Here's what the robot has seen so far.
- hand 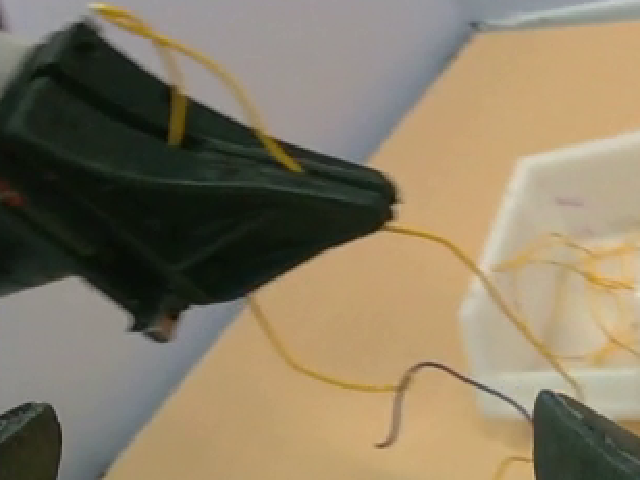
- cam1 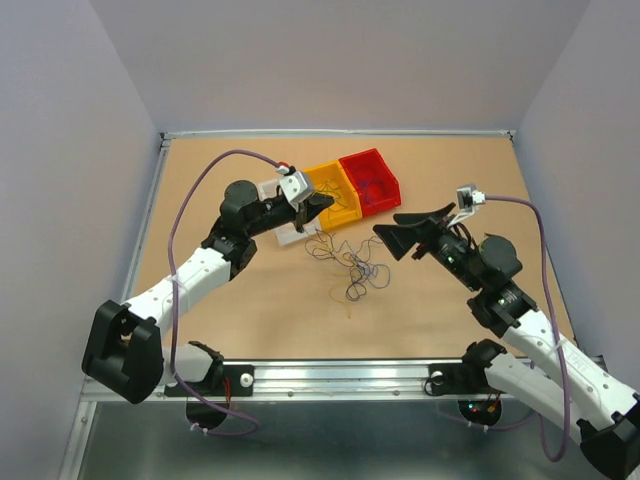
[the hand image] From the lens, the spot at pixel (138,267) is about 29.2 cm away.
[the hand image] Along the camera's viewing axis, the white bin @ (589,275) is 55.8 cm out.
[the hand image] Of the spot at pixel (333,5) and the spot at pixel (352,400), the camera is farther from the spot at pixel (333,5).
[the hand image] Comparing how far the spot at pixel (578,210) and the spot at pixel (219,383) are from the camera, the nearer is the spot at pixel (578,210).
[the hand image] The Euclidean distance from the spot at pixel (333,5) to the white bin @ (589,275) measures 46.7 cm.
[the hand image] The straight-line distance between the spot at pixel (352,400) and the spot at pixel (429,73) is 48.2 cm.
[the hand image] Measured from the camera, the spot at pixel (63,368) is 79.9 cm away.
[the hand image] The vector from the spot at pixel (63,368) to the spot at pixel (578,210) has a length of 50.9 cm.
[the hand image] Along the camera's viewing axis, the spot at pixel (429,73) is 97.7 cm out.
